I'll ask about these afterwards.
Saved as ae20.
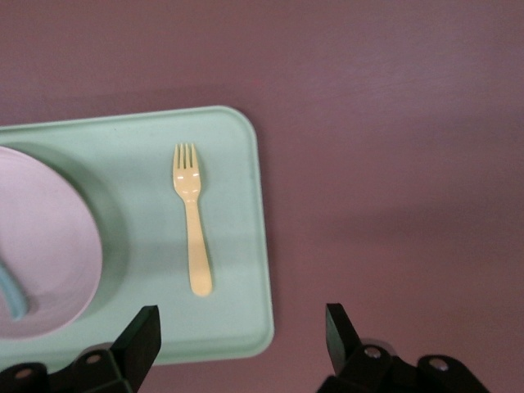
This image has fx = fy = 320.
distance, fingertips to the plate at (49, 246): 0.257 m
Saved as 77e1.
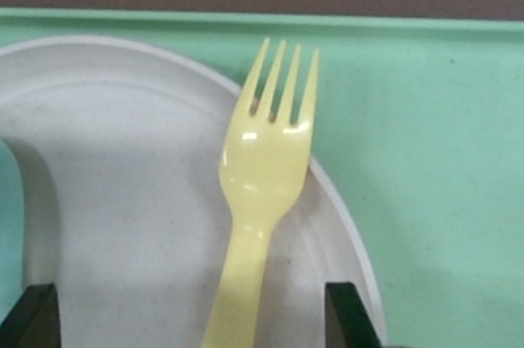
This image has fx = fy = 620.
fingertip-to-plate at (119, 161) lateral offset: 0.028 m to the left
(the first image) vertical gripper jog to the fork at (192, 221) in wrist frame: 0.019 m up
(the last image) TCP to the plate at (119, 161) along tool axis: 0.053 m
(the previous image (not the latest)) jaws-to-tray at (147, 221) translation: 0.104 m to the left / 0.018 m up / 0.156 m forward
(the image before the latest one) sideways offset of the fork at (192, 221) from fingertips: 0.058 m to the left
